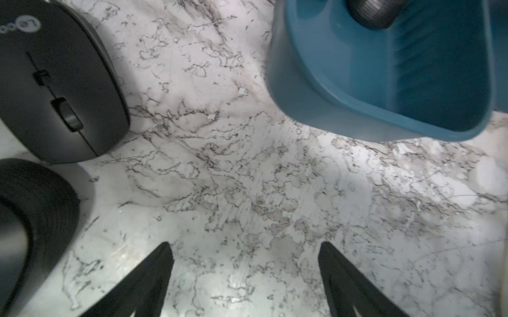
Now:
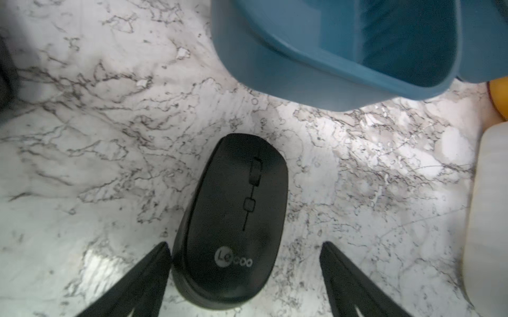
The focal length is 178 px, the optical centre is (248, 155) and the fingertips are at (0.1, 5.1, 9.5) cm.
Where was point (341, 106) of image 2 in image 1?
[375, 139]
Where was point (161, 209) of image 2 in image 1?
[222, 220]
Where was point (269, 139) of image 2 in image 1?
[310, 164]
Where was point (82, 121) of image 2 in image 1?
[168, 147]
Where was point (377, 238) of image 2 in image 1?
[410, 263]
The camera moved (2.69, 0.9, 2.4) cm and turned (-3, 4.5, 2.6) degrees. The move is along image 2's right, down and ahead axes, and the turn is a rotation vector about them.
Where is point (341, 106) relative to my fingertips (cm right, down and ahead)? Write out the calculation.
In image 1: (375, 139)
Lens distortion: small, but non-square pixels can throw off triangulation
Depth ~ 13.5 cm
Right of the camera ~ 7.0 cm
Down from the camera ~ -3.4 cm
Offset = (right, down, depth) - fingertips = (7.0, -3.4, 13.5) - (0.1, 5.1, 9.5) = (6.9, -8.5, 4.0) cm
Would closing now pinch that exact spot? no
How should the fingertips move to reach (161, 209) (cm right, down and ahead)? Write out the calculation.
In image 1: (222, 220)
Lens distortion: small
With the camera's turn undone = (222, 220) rotated by (3, -4.5, -2.6) degrees = (211, 212)
Disparity in x = 211 - 161 = 50 px
Pixels from centre = 211 - 248 = -37 px
Depth = (focal length * move right - pixels from centre * move ahead) / disparity = (178 * 2.69 - (-37) * 2.4) / 50 = (478.82 - (-88.8)) / 50 = 567.62 / 50 = 11.4 cm
Right of the camera ~ -5.6 cm
Down from the camera ~ 3.2 cm
Offset = (right, down, depth) - fingertips = (-5.6, 3.2, 11.4) - (0.1, 5.1, 9.5) = (-5.7, -1.9, 1.9) cm
Would closing now pinch that exact spot? no
